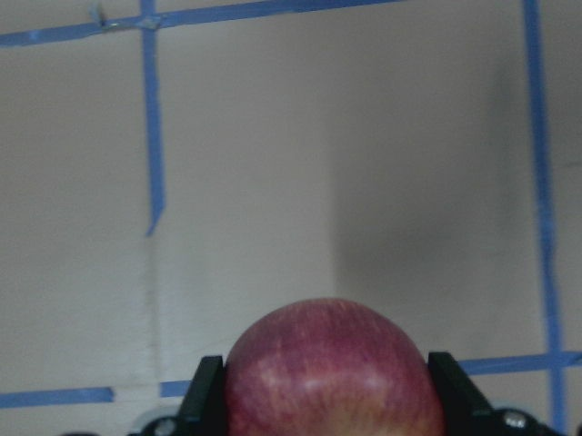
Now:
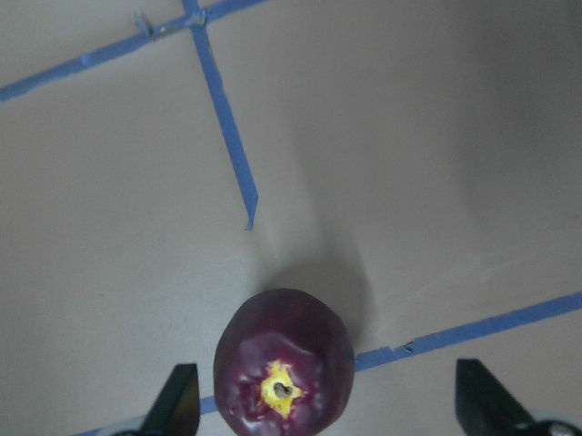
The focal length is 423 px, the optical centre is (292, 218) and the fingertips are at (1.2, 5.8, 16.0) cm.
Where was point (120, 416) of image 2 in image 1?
out of view
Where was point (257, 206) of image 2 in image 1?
[161, 215]
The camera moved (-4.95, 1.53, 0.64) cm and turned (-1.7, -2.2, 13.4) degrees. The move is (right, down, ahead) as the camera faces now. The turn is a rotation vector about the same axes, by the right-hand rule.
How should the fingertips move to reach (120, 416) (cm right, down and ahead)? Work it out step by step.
In image 1: out of view, so can't triangulate
Depth by eye ≈ 28.0 cm
Right of the camera = (x - centre x) × depth / focal length = (120 - 292) × 28.0 / 423 = -11.4 cm
Down from the camera = (y - centre y) × depth / focal length = (416 - 218) × 28.0 / 423 = 13.1 cm
Offset = (right, down, depth) - fingertips = (-11.4, 13.1, 28.0) - (1.2, 5.8, 16.0) = (-12.6, 7.3, 12.0) cm
Between the fingers? no
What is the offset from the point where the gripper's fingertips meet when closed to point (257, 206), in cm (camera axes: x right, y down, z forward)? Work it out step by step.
In image 1: (161, 215)
Lens distortion: small
Corrected for the turn = (161, 215) rotated by (1.7, 2.2, -13.4) degrees = (180, 231)
Disparity in x = 180 - 257 = -77 px
Pixels from centre = 180 - 292 = -112 px
Depth = (focal length × move right - pixels from centre × move ahead) / disparity = (423 × (-4.95) - (-112) × 0.64) / (-77) = (-2093.85 - (-71.68)) / (-77) = -2022.17 / (-77) = 26.3 cm
Right of the camera = (x - centre x) × depth / focal length = (257 - 292) × 26.3 / 423 = -2.2 cm
Down from the camera = (y - centre y) × depth / focal length = (206 - 218) × 26.3 / 423 = -0.7 cm
Offset = (right, down, depth) - fingertips = (-2.2, -0.7, 26.3) - (1.2, 5.8, 16.0) = (-3.4, -6.5, 10.3) cm
Between the fingers? no
